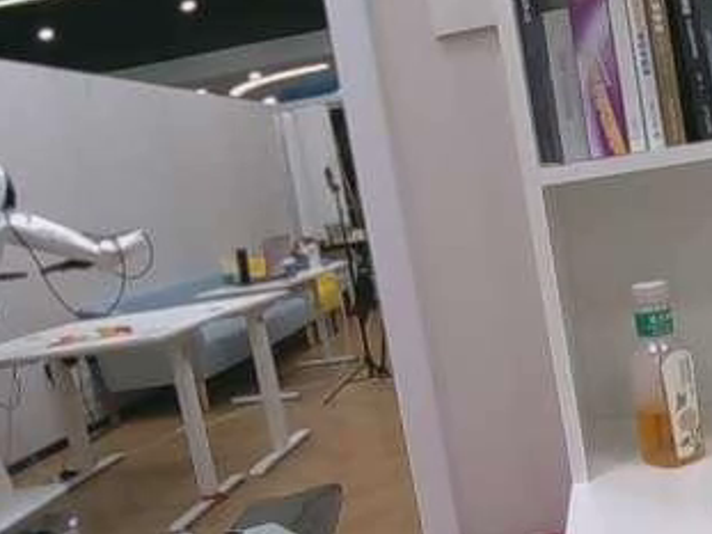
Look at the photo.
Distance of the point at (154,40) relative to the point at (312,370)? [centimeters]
289.9 centimeters
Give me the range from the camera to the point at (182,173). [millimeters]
6629 millimeters
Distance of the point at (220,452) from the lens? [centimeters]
449.4 centimeters
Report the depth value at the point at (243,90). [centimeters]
700.4 centimeters
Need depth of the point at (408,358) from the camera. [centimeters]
124.6 centimeters
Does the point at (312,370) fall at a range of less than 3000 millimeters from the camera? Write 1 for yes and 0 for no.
0
